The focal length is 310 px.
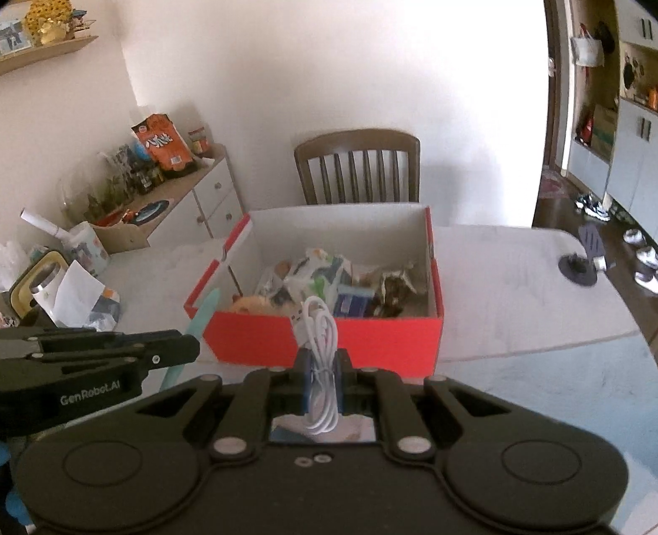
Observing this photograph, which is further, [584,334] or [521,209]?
[521,209]

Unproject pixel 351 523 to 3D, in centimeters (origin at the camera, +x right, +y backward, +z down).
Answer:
(0.4, -3.6, 3.9)

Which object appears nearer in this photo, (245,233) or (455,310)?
(455,310)

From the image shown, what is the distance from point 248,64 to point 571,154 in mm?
2736

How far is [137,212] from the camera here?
0.82m

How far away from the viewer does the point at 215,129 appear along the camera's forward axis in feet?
3.57

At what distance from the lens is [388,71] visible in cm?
90.5

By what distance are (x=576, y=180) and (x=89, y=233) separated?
3.24m

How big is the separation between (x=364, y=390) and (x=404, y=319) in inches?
7.16

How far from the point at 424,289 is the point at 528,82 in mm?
1041

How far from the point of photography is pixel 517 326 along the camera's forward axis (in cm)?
36.0

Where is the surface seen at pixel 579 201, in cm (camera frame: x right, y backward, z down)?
(197.7, -183.8, -55.0)

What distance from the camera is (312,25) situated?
0.82 m

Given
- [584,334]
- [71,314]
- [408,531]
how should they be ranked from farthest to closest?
1. [71,314]
2. [584,334]
3. [408,531]

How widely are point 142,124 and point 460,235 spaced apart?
1031mm

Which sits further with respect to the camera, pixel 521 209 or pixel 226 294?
pixel 521 209

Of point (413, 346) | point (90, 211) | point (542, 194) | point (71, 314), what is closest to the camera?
point (413, 346)

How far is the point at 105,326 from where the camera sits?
45.3 cm

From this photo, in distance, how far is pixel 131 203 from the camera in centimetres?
91.3

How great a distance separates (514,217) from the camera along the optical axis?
120.2cm

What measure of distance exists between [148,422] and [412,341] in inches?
10.28

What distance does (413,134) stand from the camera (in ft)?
3.43

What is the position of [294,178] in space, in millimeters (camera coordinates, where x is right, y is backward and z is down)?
(-139, -1214, -358)
